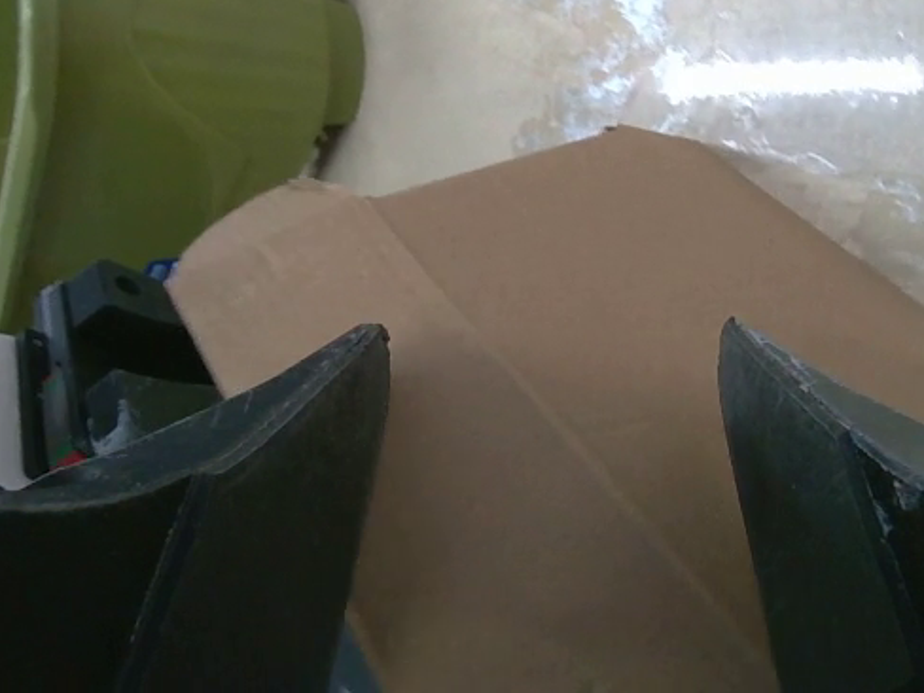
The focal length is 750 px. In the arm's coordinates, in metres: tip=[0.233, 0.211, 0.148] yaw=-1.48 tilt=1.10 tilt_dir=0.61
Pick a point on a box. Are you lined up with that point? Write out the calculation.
Box: pixel (555, 546)
Where the gripper would land if lowered straight down: (646, 328)
Gap right in the picture ≈ 0.015 m, ignoring height (the point only appears left of the landing spot because of the viewpoint)
Gap up in the picture ≈ -0.034 m
Picture right, in the arm's axes = (cos(yaw), sin(yaw)) = (cos(-1.48), sin(-1.48)) = (0.091, -0.996)
Picture up, in the arm's axes = (-sin(yaw), cos(yaw)) = (0.996, 0.091)
Move = gap right * picture right + gap up * picture up = 0.015 * (0.091, -0.996) + (-0.034) * (0.996, 0.091) = (-0.032, -0.018) m
New position = tip + move = (0.233, 0.211) + (-0.032, -0.018) = (0.201, 0.193) m
Distance to move = sqrt((-0.032)^2 + (-0.018)^2) = 0.037 m
Lined up (within 0.02 m)? 0.037 >= 0.02, so no
